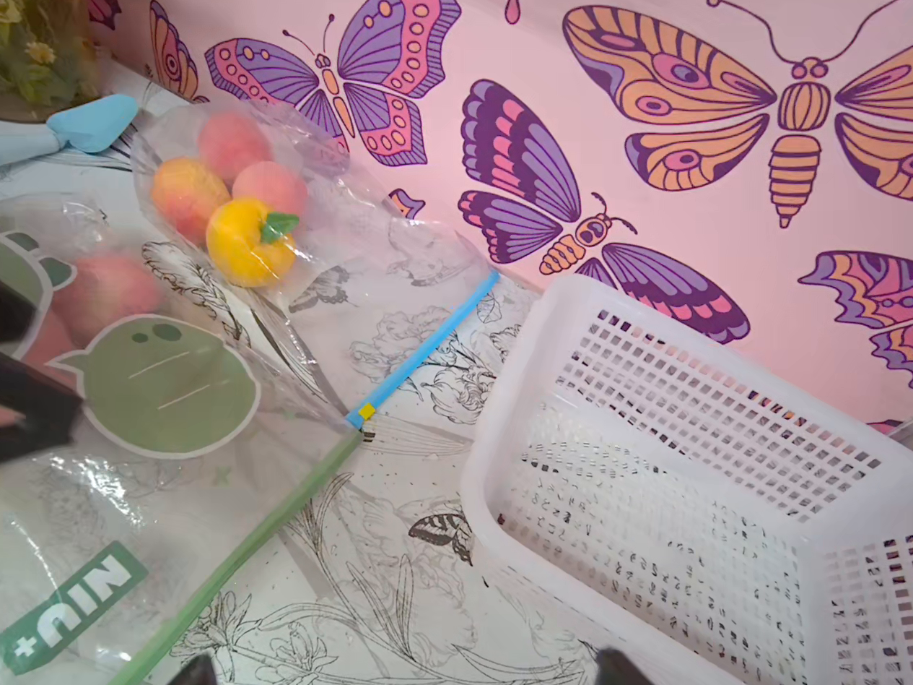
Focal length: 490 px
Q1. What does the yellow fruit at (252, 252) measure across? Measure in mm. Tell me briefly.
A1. The physical width of the yellow fruit at (252, 252) comes out to 73 millimeters.

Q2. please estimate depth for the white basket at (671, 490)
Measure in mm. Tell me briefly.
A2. Measured from the camera, the white basket at (671, 490) is 441 millimeters away.

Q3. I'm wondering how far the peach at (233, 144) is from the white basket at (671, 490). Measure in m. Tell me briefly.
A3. The distance separating the white basket at (671, 490) and the peach at (233, 144) is roughly 0.507 meters.

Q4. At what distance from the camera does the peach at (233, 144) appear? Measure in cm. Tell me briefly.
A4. The estimated depth of the peach at (233, 144) from the camera is 46.4 centimeters.

